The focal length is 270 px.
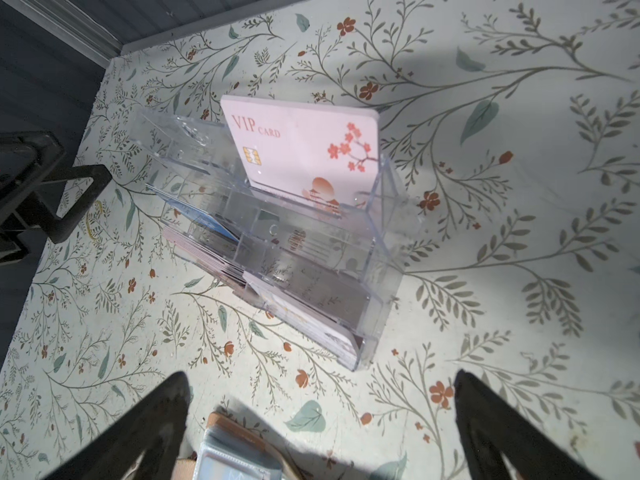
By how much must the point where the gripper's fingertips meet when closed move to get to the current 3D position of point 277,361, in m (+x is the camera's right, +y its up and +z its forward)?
(-0.034, -0.042, 0.122)

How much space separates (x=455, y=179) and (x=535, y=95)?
0.067 m

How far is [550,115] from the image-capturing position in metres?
0.161

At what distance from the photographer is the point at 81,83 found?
51.6 cm

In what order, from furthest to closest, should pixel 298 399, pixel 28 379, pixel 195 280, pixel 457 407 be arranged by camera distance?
pixel 28 379, pixel 195 280, pixel 298 399, pixel 457 407

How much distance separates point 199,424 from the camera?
0.242 metres

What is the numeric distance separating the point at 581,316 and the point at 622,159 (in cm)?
8.2

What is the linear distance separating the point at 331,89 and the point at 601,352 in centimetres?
24.9

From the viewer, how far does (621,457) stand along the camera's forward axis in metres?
0.125

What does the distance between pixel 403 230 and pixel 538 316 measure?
87mm

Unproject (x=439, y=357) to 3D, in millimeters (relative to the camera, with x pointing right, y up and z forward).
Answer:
(74, -67, 166)

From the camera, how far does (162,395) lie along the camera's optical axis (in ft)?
0.264

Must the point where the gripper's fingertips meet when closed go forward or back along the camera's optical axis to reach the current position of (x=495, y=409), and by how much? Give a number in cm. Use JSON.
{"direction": "back", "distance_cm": 1.9}

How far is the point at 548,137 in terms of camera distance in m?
0.160

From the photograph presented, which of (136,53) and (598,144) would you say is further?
(136,53)

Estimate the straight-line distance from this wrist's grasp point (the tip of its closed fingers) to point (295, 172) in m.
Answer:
0.088

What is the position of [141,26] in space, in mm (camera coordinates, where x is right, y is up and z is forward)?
(-309, 349, 464)

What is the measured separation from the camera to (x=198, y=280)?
27.8 centimetres

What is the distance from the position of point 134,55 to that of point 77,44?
15.6cm

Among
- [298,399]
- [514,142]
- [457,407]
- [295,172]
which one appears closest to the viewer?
[457,407]

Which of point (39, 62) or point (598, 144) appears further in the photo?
point (39, 62)

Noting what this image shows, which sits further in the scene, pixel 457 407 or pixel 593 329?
pixel 593 329

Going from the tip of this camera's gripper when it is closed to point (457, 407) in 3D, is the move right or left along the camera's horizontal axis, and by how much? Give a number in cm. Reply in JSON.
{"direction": "right", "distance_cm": 4.8}

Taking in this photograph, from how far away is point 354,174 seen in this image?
0.110 meters

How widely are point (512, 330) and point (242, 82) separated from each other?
33.0 cm

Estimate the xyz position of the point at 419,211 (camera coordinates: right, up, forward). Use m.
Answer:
(0.069, 0.019, 0.188)

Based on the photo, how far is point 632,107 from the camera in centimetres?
14.4
